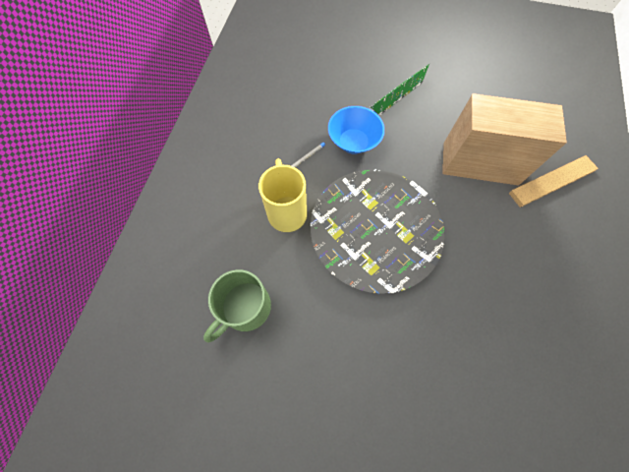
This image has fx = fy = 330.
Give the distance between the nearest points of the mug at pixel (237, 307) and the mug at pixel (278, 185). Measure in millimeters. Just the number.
107

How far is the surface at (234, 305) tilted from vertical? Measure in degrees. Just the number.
90

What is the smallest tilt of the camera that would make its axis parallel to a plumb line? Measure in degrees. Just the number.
22

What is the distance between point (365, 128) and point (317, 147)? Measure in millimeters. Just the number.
108

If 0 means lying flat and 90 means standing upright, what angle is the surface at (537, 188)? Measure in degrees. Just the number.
0

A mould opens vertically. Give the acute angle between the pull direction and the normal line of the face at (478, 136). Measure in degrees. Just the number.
89

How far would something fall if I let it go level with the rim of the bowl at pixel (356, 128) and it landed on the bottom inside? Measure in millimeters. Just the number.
38

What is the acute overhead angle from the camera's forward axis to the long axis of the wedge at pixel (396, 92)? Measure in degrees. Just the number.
48

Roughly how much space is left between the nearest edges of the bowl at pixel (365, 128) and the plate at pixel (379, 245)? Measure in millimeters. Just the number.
35

